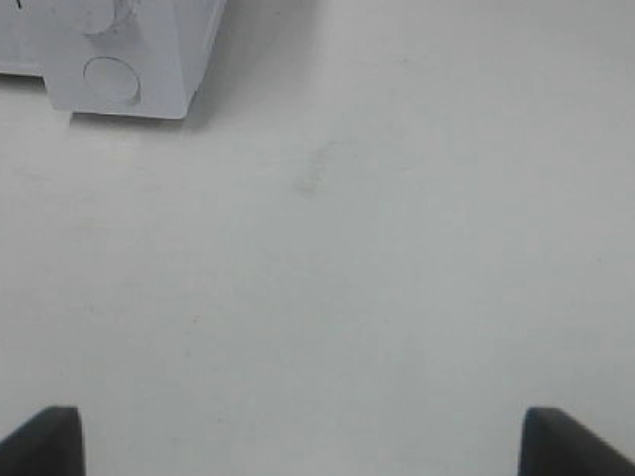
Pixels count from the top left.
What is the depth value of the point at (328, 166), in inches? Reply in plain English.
Relative to the camera, the point at (328, 166) sits at a depth of 20.2 inches.
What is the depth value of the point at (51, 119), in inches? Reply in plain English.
Relative to the camera, the point at (51, 119) sits at a depth of 21.3 inches.
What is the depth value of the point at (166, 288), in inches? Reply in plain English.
Relative to the camera, the point at (166, 288) sits at a depth of 17.3 inches.
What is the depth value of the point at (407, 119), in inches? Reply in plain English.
Relative to the camera, the point at (407, 119) sits at a depth of 21.5 inches.
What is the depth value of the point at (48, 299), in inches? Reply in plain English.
Relative to the camera, the point at (48, 299) sits at a depth of 17.0 inches.
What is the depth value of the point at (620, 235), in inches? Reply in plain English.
Relative to the camera, the point at (620, 235) sits at a depth of 18.7 inches.
